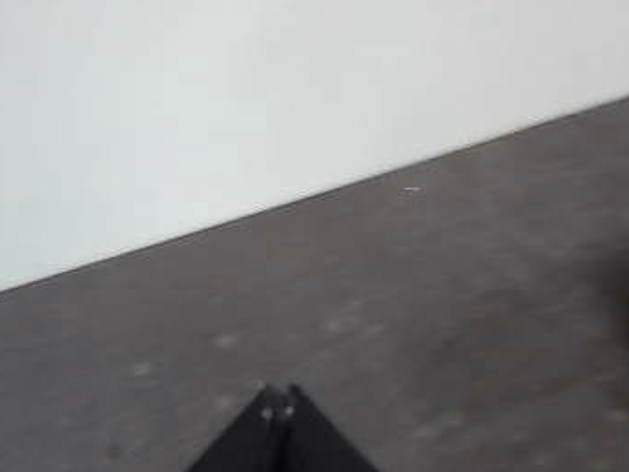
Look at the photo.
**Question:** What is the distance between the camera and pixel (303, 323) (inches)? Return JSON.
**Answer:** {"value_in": 24.1}

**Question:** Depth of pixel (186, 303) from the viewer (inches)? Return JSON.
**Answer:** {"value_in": 26.2}

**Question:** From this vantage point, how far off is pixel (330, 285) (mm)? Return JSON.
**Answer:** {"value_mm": 649}

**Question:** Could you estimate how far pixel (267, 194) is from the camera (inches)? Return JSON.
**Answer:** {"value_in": 31.3}

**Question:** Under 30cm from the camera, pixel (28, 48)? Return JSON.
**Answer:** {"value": false}

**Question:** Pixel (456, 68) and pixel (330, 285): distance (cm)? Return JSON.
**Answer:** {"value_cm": 28.3}

